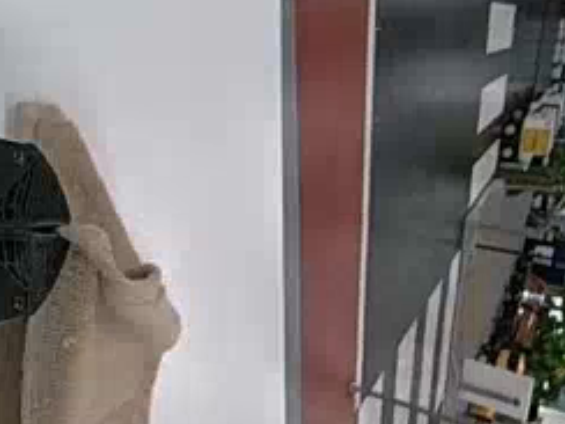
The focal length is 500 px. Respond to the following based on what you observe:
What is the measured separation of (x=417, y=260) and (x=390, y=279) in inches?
31.27

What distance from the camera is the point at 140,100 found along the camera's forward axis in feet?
1.217

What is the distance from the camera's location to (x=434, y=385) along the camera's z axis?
6.467 meters

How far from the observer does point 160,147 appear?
0.397 m

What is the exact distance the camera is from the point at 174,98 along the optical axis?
15.83 inches

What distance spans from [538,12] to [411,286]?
787.7 cm

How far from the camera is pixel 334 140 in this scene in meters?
2.685

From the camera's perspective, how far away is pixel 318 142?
8.261 feet

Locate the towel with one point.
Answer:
[93,381]

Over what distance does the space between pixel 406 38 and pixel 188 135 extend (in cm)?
337.9

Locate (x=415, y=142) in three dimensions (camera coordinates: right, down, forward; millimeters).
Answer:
(1032, -542, 4072)

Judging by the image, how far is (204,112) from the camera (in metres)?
0.436

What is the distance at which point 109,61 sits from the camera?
344 millimetres

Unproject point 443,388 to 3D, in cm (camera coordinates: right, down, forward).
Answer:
(220.6, 244.2, 706.1)

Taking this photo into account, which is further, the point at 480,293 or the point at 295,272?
the point at 480,293

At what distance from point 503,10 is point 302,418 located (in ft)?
20.113

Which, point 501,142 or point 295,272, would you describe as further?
point 501,142

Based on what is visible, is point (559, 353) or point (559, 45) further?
point (559, 45)
